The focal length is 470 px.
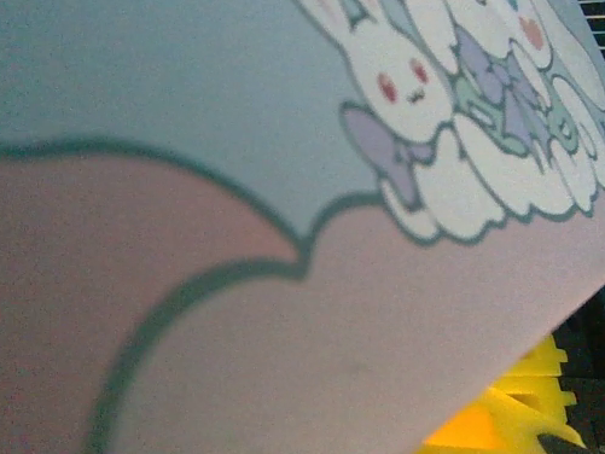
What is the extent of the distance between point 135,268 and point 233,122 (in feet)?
0.056

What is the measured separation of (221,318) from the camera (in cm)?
4.0

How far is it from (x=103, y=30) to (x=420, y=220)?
0.131ft

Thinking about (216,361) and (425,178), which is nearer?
(216,361)

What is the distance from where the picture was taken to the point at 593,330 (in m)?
0.138

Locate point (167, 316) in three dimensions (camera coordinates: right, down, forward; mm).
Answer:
(-11, 7, 37)

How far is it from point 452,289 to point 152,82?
0.042m

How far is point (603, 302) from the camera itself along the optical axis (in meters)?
0.139

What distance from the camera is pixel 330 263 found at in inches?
1.88

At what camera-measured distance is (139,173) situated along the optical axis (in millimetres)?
39

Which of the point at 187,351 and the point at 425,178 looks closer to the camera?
the point at 187,351

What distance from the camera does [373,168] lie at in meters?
0.055

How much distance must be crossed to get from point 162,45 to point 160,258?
20 mm

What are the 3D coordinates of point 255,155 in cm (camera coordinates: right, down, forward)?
(-0.5, -0.7, 4.6)

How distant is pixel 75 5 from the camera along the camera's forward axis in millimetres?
38

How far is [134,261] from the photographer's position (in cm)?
3.7

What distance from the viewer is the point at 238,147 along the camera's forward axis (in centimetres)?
4.5

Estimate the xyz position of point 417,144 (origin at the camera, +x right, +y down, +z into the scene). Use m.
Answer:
(0.015, -0.011, 0.062)

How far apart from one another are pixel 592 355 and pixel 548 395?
1.01 inches

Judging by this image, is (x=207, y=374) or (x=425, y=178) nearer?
(x=207, y=374)
